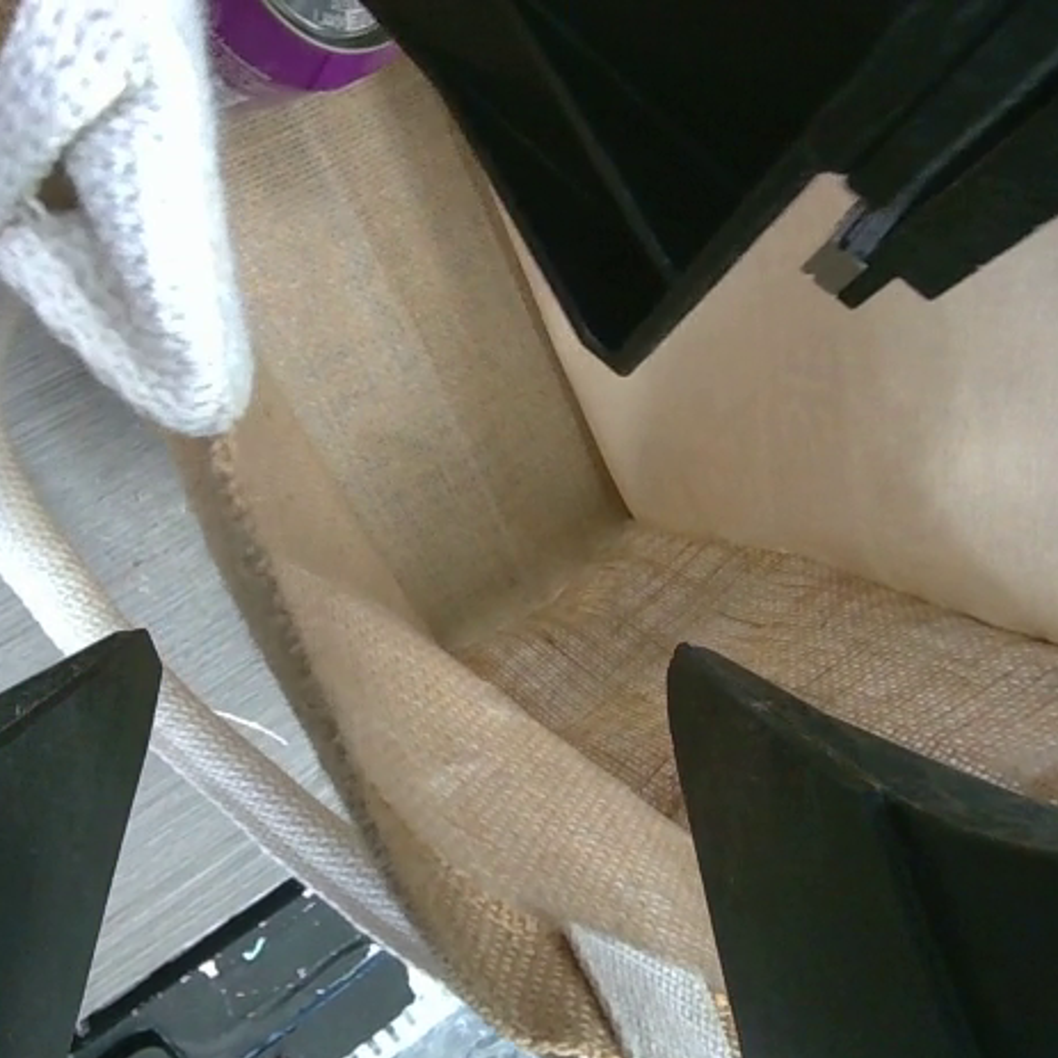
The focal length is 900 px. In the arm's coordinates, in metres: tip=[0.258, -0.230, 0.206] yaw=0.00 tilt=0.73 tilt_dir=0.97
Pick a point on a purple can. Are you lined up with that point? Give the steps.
Purple can: pixel (277, 46)
Going straight down, the gripper lands at: (163, 451)
Gap right in the picture ~ 0.008 m
Gap up in the picture ~ 0.107 m
Picture right, in the arm's axes = (cos(yaw), sin(yaw)) = (cos(0.00), sin(0.00)) = (1.000, 0.000)
Picture up, in the arm's axes = (-sin(yaw), cos(yaw)) = (0.000, 1.000)
Move = gap right * picture right + gap up * picture up = 0.008 * (1.000, 0.000) + 0.107 * (0.000, 1.000) = (0.008, 0.107) m
Goal = tip + move = (0.258, -0.230) + (0.008, 0.107) = (0.266, -0.123) m
Distance to move = sqrt(0.008**2 + 0.107**2) = 0.107 m
Lined up (within 0.02 m)? 0.107 >= 0.02, so no
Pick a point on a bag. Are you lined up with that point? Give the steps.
Bag: pixel (887, 503)
Going straight down, the gripper lands at: (163, 451)
Gap right in the picture ~ 0.188 m
Gap up in the picture ~ -0.006 m
Picture right, in the arm's axes = (cos(yaw), sin(yaw)) = (cos(0.00), sin(0.00)) = (1.000, 0.000)
Picture up, in the arm's axes = (-sin(yaw), cos(yaw)) = (0.000, 1.000)
Move = gap right * picture right + gap up * picture up = 0.188 * (1.000, 0.000) + (-0.006) * (0.000, 1.000) = (0.188, -0.006) m
Goal = tip + move = (0.258, -0.230) + (0.188, -0.006) = (0.446, -0.236) m
Distance to move = sqrt(0.188**2 + (-0.006)**2) = 0.188 m
Lined up (within 0.02 m)? 0.188 >= 0.02, so no
